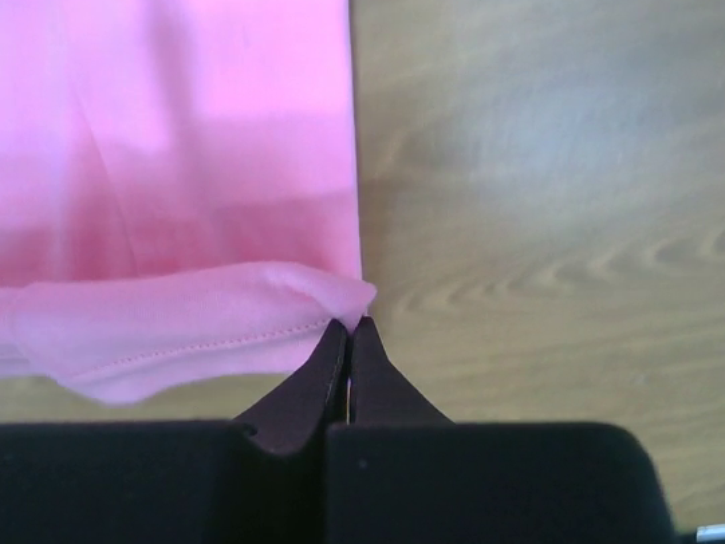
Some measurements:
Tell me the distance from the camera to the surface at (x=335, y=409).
The surface at (x=335, y=409) sits about 8.6 centimetres away.
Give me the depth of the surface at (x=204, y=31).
18.2 centimetres from the camera.
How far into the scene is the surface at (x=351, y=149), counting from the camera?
Somewhere near 19.9 centimetres.
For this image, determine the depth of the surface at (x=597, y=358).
About 24.5 centimetres from the camera.
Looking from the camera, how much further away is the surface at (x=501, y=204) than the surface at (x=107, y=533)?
18.0 centimetres.
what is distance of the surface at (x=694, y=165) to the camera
The surface at (x=694, y=165) sits about 19.9 centimetres away.
